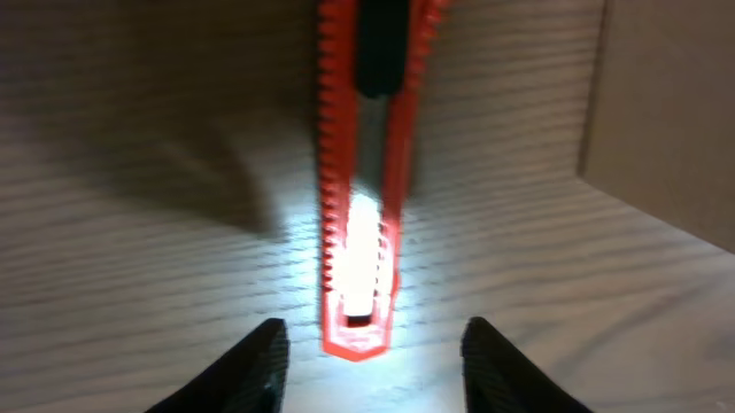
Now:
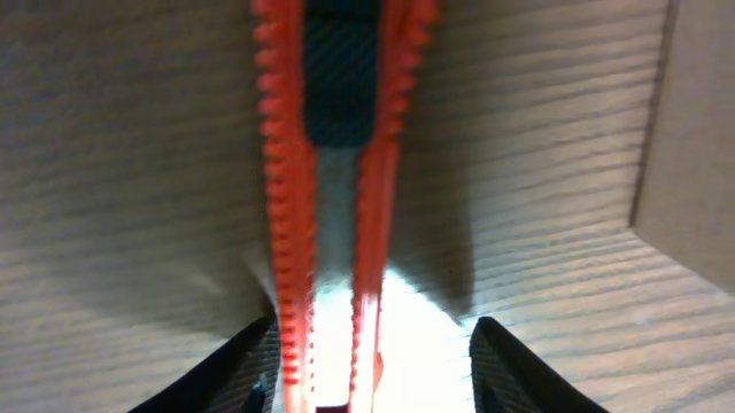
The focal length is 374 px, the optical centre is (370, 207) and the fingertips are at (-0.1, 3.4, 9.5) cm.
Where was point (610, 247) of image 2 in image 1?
[564, 191]
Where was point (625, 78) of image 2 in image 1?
[574, 58]
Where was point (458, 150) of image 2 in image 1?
[453, 106]
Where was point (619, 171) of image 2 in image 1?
[570, 130]
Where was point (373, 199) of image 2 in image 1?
[395, 136]
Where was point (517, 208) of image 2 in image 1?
[495, 156]
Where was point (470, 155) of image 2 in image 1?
[461, 110]
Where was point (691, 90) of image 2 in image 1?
[618, 68]
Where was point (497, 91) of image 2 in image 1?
[483, 62]
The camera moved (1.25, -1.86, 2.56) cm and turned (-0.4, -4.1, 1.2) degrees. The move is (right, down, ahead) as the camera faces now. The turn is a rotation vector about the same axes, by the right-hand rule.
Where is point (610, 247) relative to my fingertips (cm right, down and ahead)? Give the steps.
In image 1: (564, 191)
Lens distortion: small
Without the rotation = (564, 191) rotated by (0.4, 4.1, -1.2) degrees = (599, 183)
Shift in y = 183 - 247 = -64 px
Pixels from centre = 183 - 207 = -24 px
Depth = (focal length * move down - pixels from centre * move ahead) / shift = (374 * (-1.86) - (-24) * 2.56) / (-64) = (-695.64 - (-61.44)) / (-64) = -634.2 / (-64) = 9.9 cm
Right of the camera = (x - centre x) * depth / focal length = (610 - 370) * 9.9 / 374 = 6.4 cm
Down from the camera = (y - centre y) * depth / focal length = (247 - 207) * 9.9 / 374 = 1.1 cm
Offset = (right, down, depth) - fingertips = (6.4, 1.1, 9.9) - (-0.1, 3.4, 9.5) = (6.5, -2.3, 0.4) cm
Between the fingers? no
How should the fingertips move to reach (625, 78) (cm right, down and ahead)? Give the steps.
In image 1: (574, 58)
Lens distortion: small
Without the rotation = (574, 58) rotated by (0.4, 4.1, -1.2) degrees = (607, 44)
Shift in y = 44 - 78 = -34 px
Pixels from centre = 44 - 207 = -163 px
Depth = (focal length * move down - pixels from centre * move ahead) / shift = (374 * (-1.86) - (-163) * 2.56) / (-34) = (-695.64 - (-417.28)) / (-34) = -278.36 / (-34) = 8.2 cm
Right of the camera = (x - centre x) * depth / focal length = (625 - 370) * 8.2 / 374 = 5.6 cm
Down from the camera = (y - centre y) * depth / focal length = (78 - 207) * 8.2 / 374 = -2.8 cm
Offset = (right, down, depth) - fingertips = (5.6, -2.8, 8.2) - (-0.1, 3.4, 9.5) = (5.7, -6.2, -1.3) cm
Between the fingers? no
